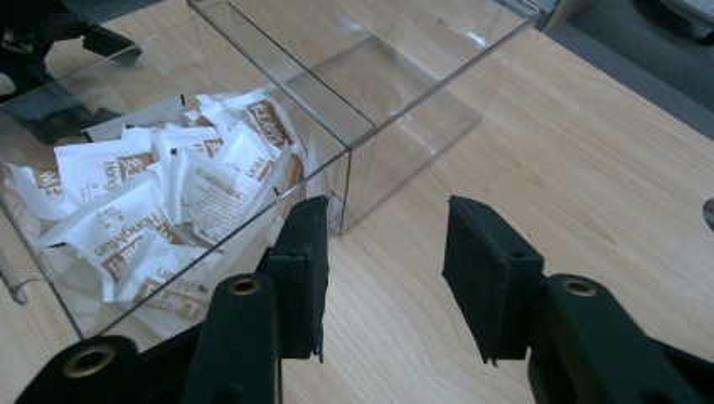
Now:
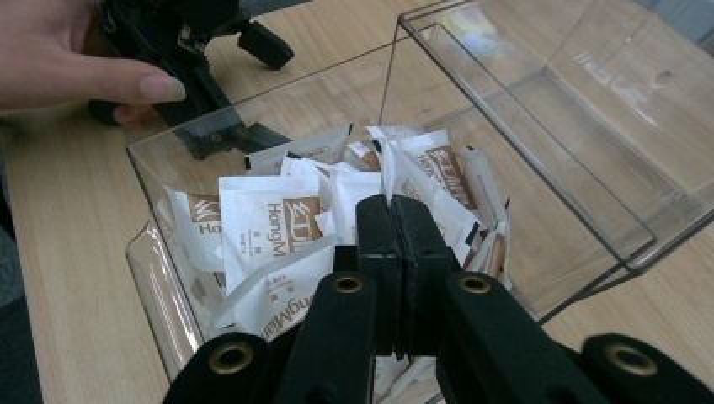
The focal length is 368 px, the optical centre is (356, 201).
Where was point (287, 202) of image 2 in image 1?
[121, 159]
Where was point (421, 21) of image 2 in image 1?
[210, 1]
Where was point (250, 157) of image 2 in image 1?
[87, 131]
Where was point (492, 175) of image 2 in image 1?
[286, 112]
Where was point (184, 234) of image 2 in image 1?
[26, 195]
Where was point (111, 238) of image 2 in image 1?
out of view
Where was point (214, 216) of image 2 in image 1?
[60, 181]
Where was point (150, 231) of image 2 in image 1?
out of view
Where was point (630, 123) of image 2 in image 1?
[437, 67]
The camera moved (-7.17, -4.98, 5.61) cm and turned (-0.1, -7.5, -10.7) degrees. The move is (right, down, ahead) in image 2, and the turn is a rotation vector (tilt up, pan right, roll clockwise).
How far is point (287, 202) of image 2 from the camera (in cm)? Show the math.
Same point in image 1: (121, 159)
Lens distortion: small
Corrected for the turn = (121, 159) rotated by (0.1, 7.5, 10.7) degrees = (194, 126)
Shift in x = 194 - 287 = -93 px
Pixels from centre = 194 - 356 = -162 px
Depth = (focal length * move right - pixels from centre * move ahead) / shift = (368 * (-7.17) - (-162) * 5.61) / (-93) = (-2638.56 - (-908.82)) / (-93) = -1729.74 / (-93) = 18.6 cm
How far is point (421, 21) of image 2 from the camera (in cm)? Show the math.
Same point in image 1: (210, 1)
Lens distortion: small
Corrected for the turn = (210, 1) rotated by (0.1, 7.5, 10.7) degrees = (301, -11)
Shift in x = 301 - 421 = -120 px
Pixels from centre = 301 - 356 = -55 px
Depth = (focal length * move right - pixels from centre * move ahead) / shift = (368 * (-7.17) - (-55) * 5.61) / (-120) = (-2638.56 - (-308.55)) / (-120) = -2330.01 / (-120) = 19.4 cm
